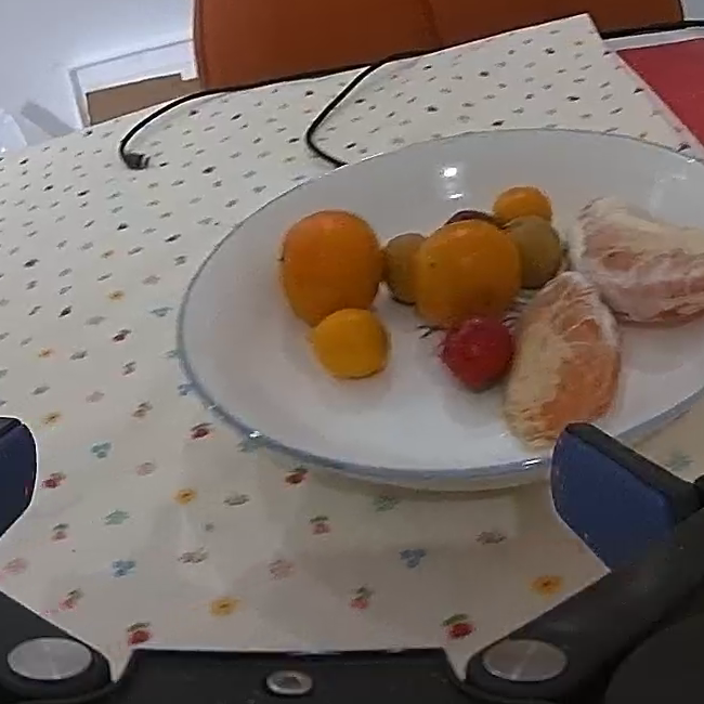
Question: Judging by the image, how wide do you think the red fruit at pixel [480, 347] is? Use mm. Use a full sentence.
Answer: In reality, the red fruit at pixel [480, 347] is 24 millimetres wide.

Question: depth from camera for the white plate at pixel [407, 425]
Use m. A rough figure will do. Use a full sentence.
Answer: The white plate at pixel [407, 425] appears at a camera distance of 0.26 metres.

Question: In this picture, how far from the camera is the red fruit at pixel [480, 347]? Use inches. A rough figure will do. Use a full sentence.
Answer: From where the picture was taken, the red fruit at pixel [480, 347] is about 10 inches away.

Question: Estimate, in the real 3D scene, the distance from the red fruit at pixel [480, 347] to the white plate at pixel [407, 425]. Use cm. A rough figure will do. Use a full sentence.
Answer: From the red fruit at pixel [480, 347] to the white plate at pixel [407, 425] it is 3 centimetres.

